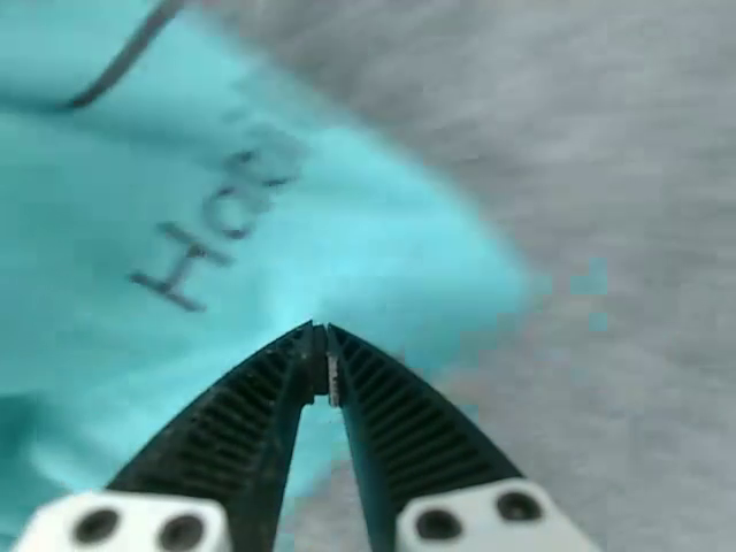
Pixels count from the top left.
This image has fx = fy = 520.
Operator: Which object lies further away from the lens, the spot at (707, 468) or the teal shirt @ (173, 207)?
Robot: The spot at (707, 468)
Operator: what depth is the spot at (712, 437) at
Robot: About 185 mm
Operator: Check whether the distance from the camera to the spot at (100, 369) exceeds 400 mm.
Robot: No
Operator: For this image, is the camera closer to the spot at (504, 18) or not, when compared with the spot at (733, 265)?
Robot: Yes
